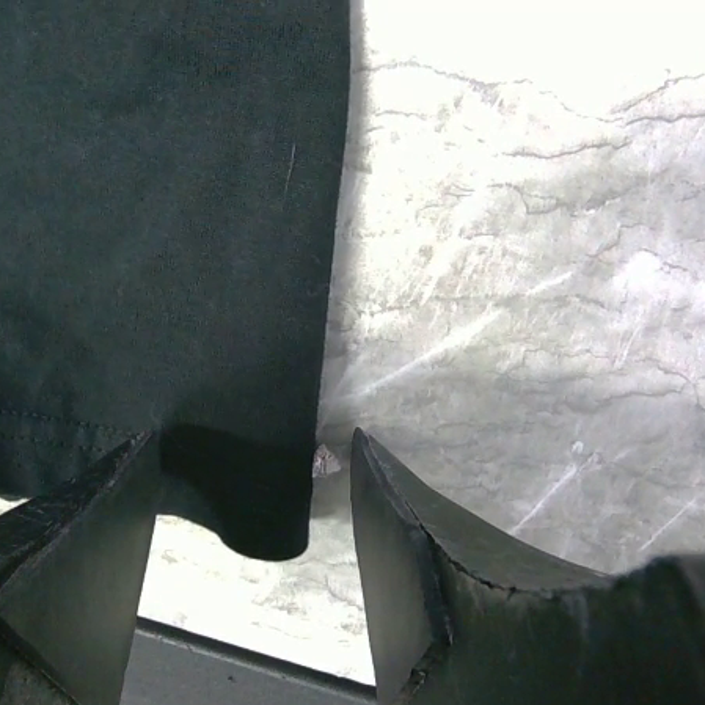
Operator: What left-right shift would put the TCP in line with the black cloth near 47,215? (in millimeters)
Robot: 50 mm to the left
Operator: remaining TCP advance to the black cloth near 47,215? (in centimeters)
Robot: about 4 cm
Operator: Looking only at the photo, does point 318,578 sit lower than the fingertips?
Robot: yes
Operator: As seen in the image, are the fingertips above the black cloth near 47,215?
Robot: no
